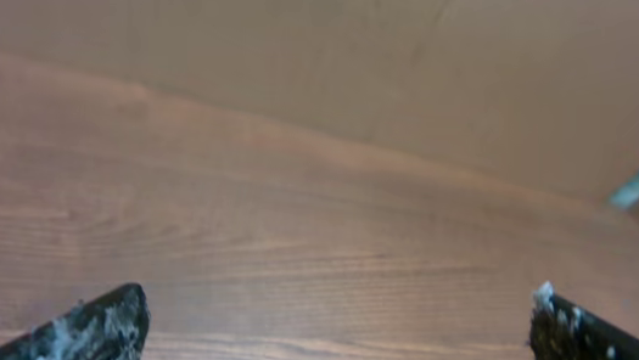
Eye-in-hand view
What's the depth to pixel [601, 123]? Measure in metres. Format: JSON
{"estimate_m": 0.754}

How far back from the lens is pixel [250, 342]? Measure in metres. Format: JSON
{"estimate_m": 0.379}

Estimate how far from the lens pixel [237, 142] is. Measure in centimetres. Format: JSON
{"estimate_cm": 57.7}

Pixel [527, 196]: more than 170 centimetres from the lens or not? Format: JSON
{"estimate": false}

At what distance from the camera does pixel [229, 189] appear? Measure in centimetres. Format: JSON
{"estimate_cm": 50.7}

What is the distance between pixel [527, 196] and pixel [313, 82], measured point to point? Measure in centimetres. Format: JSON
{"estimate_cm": 51.7}

